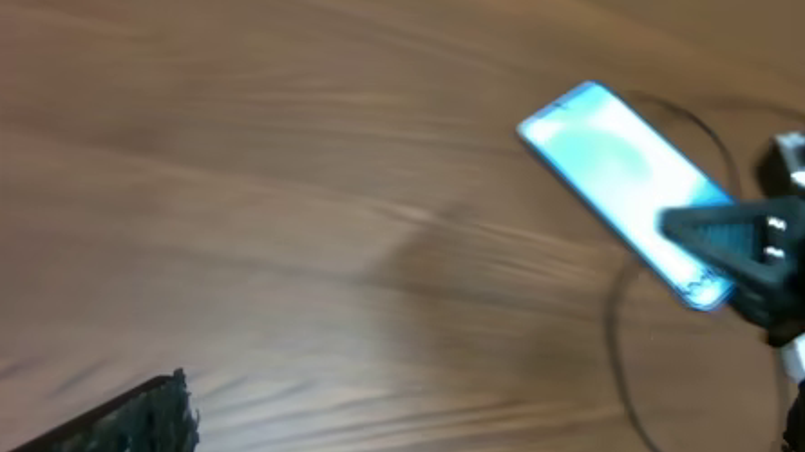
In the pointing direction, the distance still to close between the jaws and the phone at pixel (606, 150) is 276 millimetres.
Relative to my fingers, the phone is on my right.
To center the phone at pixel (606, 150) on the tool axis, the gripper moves 79 millimetres to the right and 61 millimetres down.
